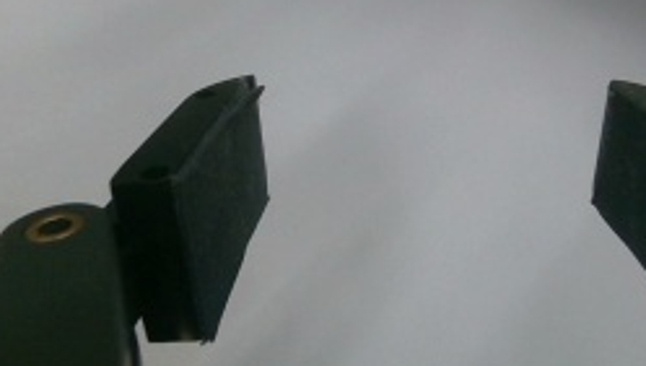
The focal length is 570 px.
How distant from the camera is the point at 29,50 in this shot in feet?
0.597

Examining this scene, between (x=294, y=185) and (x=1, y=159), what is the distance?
81mm

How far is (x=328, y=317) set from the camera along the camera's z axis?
6.38 inches

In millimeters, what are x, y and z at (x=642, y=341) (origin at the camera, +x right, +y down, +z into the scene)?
(101, 51, 172)

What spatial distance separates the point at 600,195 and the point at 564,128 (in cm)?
10.5

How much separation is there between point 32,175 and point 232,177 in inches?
3.79

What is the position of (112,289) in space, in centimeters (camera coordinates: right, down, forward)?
(-2.3, 1.2, 6.7)

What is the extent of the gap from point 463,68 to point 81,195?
133 millimetres

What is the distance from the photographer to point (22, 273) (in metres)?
0.071

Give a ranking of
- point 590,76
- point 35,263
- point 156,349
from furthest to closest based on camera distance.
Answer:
point 590,76
point 156,349
point 35,263

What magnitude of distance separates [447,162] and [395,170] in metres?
0.019

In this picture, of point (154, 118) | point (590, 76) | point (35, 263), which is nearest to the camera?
point (35, 263)

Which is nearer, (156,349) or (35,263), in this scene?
(35,263)

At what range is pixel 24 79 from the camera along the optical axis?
0.584 feet

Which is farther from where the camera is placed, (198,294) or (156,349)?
(156,349)

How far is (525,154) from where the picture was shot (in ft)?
0.637

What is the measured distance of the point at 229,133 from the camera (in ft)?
0.307

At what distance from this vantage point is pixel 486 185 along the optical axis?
0.187 metres

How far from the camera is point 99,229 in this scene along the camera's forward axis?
77 millimetres

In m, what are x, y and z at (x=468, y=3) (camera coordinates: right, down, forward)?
(0.059, -0.073, 0.219)

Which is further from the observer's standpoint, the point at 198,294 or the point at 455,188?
the point at 455,188

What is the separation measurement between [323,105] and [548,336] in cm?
10.2

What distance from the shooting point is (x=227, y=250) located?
9.4cm
